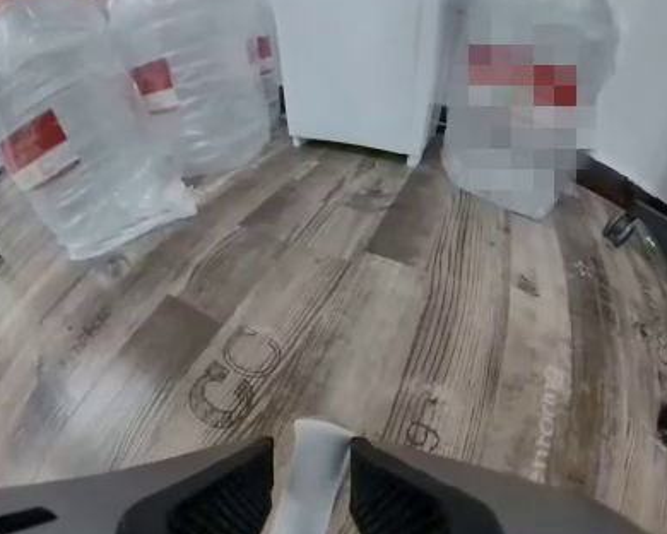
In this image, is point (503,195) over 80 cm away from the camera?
No
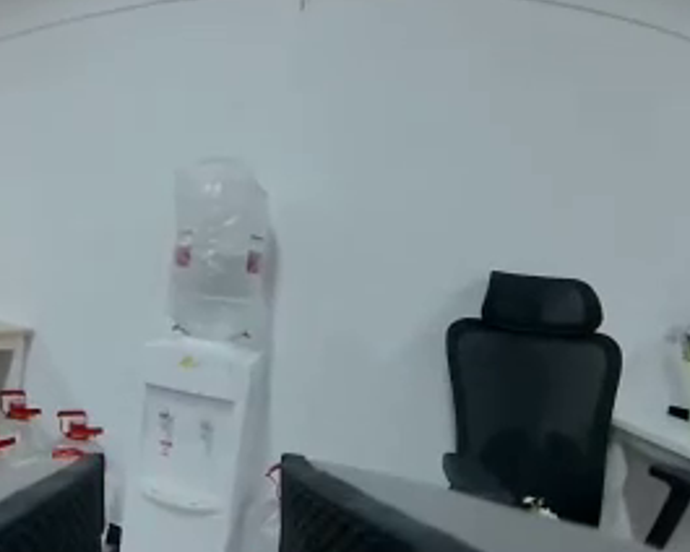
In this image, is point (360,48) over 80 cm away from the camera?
Yes
